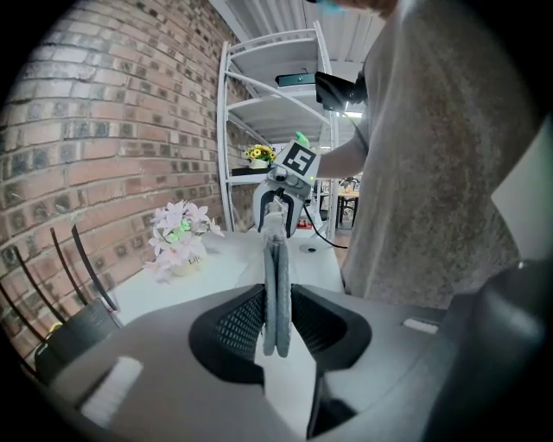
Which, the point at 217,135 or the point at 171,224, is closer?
the point at 171,224

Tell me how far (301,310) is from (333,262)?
32.8 centimetres

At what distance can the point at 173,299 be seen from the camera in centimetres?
23.0

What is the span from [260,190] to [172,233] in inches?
9.04

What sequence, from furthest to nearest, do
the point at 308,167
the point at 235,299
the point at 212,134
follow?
the point at 212,134 → the point at 308,167 → the point at 235,299

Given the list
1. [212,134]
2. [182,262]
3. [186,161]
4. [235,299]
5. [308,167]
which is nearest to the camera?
[235,299]

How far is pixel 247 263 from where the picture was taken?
1.258ft

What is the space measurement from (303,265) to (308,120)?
0.933m

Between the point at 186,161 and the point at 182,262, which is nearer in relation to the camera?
the point at 182,262

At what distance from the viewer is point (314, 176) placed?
24.5 cm

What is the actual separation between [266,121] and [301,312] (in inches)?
42.30

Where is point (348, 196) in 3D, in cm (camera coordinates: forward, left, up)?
(228.5, -140.8, 44.2)

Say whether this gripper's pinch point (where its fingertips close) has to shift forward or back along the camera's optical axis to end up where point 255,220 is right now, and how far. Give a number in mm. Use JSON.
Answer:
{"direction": "forward", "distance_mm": 166}

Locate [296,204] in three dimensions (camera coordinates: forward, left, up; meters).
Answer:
(0.275, -0.046, 0.033)

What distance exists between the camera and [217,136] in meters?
0.608

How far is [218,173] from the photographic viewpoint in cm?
69.5

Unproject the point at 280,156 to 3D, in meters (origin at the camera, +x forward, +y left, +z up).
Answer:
(0.244, -0.011, 0.125)

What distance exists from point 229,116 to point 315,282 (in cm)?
92.6

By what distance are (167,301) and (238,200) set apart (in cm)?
78.2

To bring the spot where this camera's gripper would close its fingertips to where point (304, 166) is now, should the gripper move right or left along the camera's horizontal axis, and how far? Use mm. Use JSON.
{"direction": "right", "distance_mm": 50}

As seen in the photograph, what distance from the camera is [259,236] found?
0.565 metres

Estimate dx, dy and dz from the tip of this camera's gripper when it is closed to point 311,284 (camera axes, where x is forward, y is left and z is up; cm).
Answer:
(18.3, -8.1, -10.6)

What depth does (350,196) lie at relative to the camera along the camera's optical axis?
2.279 meters

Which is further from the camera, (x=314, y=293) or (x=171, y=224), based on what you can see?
(x=171, y=224)

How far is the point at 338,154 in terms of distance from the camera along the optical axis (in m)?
0.324

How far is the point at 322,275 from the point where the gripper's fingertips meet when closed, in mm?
260

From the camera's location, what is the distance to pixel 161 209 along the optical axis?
0.390m
